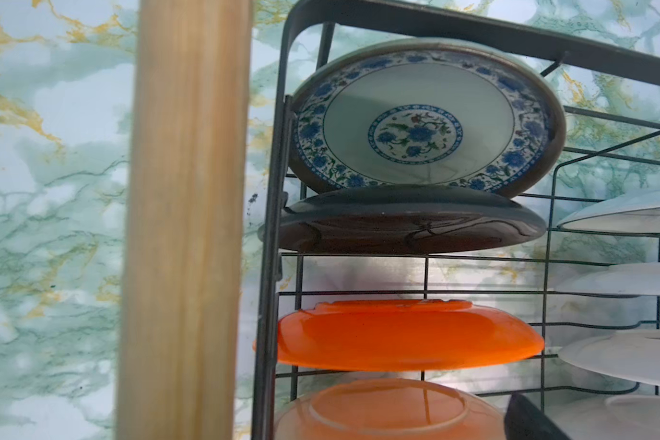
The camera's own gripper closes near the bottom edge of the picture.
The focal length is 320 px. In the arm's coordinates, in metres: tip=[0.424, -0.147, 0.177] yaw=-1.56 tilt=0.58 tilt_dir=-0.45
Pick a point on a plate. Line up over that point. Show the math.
Plate: at (419, 111)
Spot straight below the gripper: (325, 355)
Gap right in the picture ≈ 0.049 m
Gap up in the picture ≈ 0.109 m
Picture right, in the arm's axes = (cos(yaw), sin(yaw)) = (cos(-1.56), sin(-1.56)) = (0.011, -1.000)
Picture up, in the arm's axes = (-sin(yaw), cos(yaw)) = (1.000, 0.011)
Move = gap right × picture right + gap up × picture up = 0.049 × (0.011, -1.000) + 0.109 × (1.000, 0.011) = (0.110, -0.048) m
New position = tip + move = (0.424, -0.147) + (0.110, -0.048) = (0.534, -0.195) m
Length of the move = √(0.110² + (-0.048)²) = 0.120 m
Lined up to begin with (within 0.02 m)? 0.120 ≥ 0.02, so no
